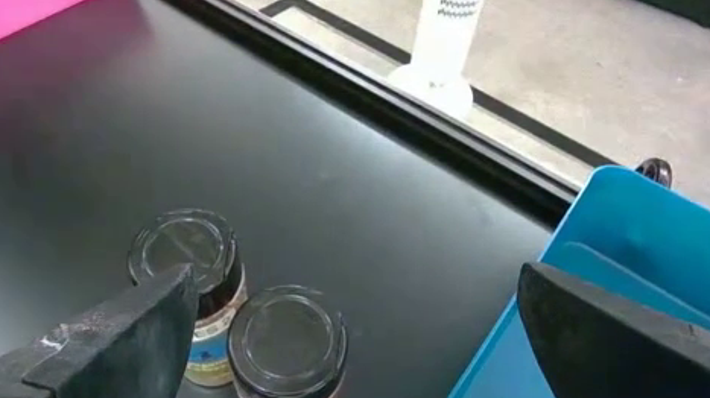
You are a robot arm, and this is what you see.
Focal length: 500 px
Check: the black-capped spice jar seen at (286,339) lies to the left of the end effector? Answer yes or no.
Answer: Yes
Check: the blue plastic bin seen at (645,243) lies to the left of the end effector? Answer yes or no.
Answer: No
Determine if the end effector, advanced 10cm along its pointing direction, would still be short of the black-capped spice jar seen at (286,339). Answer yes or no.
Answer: No
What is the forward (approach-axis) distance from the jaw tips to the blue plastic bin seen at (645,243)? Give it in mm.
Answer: 182mm
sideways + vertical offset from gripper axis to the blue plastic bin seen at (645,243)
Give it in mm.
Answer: Right by 190mm / down by 73mm
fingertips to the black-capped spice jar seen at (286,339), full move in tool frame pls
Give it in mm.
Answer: Left by 24mm / down by 52mm / forward by 54mm
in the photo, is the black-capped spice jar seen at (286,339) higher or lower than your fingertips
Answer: Lower
